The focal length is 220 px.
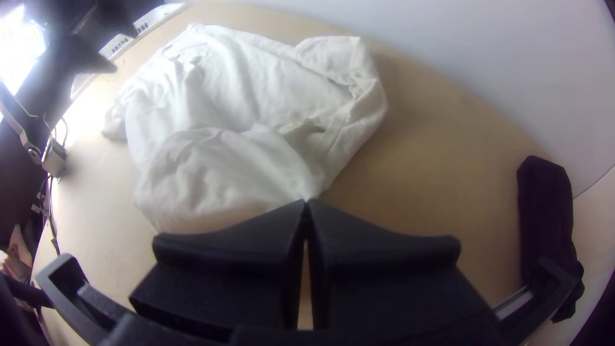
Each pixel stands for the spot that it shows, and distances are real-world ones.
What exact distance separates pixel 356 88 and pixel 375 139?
0.080 meters

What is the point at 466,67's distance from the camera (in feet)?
1.266

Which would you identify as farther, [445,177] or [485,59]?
[485,59]

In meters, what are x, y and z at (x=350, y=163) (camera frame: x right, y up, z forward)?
(0.050, -0.020, 0.260)

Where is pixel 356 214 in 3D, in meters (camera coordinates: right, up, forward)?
(0.052, -0.074, 0.227)

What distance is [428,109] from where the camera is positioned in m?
0.304

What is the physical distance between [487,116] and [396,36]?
0.950 feet

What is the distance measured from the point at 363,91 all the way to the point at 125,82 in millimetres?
539

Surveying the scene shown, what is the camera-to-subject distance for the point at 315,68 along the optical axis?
0.343 m

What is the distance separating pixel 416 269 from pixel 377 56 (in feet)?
1.326

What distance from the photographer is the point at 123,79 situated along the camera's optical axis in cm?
39.1

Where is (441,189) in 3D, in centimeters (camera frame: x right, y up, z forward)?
(16.8, -5.4, 23.6)

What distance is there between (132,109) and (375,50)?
466 millimetres

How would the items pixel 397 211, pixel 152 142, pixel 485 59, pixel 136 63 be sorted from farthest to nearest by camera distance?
pixel 136 63 → pixel 485 59 → pixel 152 142 → pixel 397 211

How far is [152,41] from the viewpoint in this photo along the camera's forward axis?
18.94 inches

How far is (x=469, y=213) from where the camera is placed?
216 mm

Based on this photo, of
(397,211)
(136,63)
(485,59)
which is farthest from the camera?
(136,63)

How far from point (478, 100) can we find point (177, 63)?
24.06 inches

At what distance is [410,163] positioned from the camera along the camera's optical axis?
0.257 m

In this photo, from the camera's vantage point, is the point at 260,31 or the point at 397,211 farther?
the point at 260,31

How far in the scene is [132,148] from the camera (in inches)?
10.17

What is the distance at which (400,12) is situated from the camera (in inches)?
15.86

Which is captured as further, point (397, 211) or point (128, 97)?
point (128, 97)
